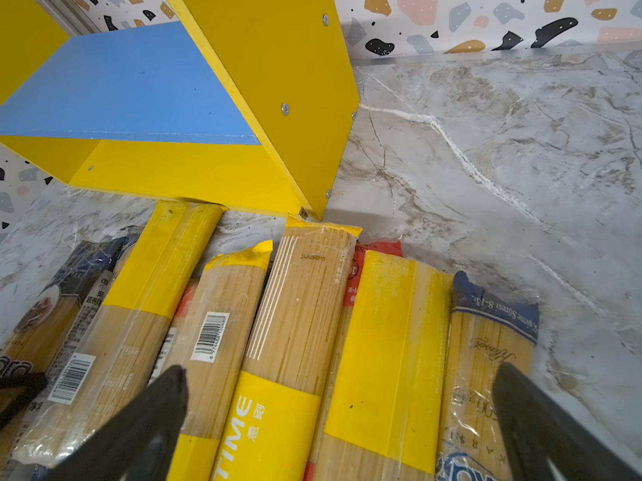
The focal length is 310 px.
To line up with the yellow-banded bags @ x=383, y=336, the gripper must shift right.
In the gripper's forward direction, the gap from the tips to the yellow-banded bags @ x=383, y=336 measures 4.7 inches.
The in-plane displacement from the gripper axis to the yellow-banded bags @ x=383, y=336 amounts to 1.4 inches right and 4.7 inches down.
